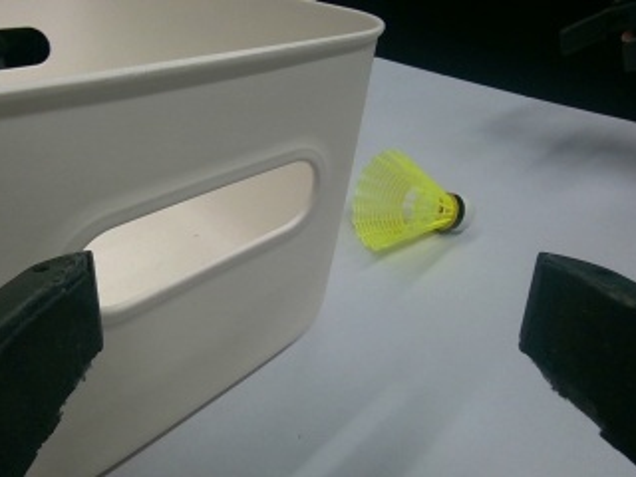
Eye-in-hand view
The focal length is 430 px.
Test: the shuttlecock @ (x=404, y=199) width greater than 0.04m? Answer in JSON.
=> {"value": true}
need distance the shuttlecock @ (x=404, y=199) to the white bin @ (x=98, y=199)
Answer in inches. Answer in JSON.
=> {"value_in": 9.1}
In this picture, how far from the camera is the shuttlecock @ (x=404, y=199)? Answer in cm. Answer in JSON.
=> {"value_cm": 29.2}
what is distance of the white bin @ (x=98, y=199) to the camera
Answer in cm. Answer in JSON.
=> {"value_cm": 10.4}
